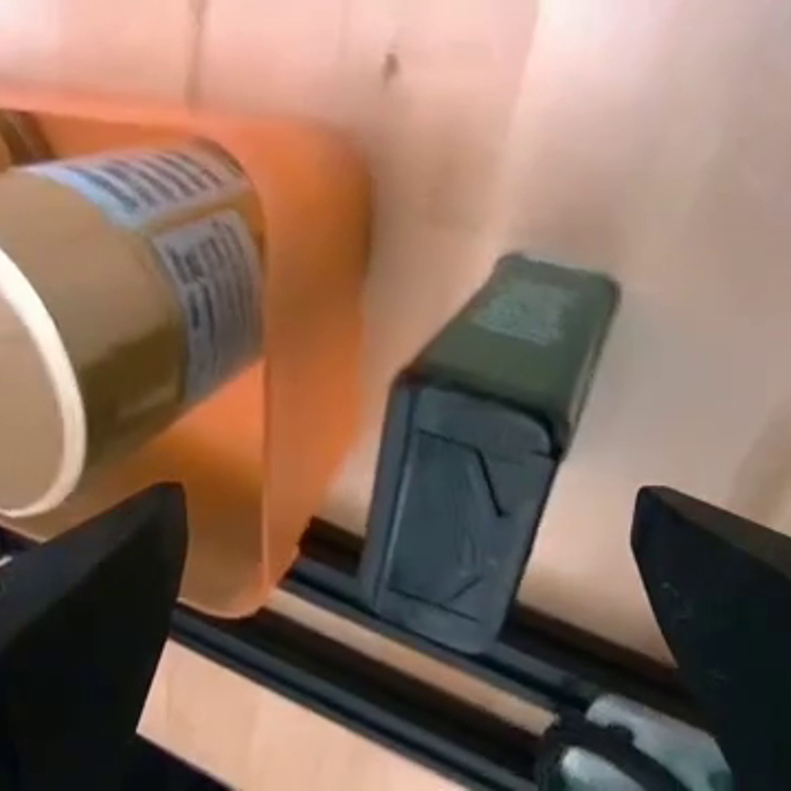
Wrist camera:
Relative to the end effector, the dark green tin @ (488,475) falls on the right.
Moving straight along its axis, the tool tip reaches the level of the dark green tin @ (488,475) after 14 mm.
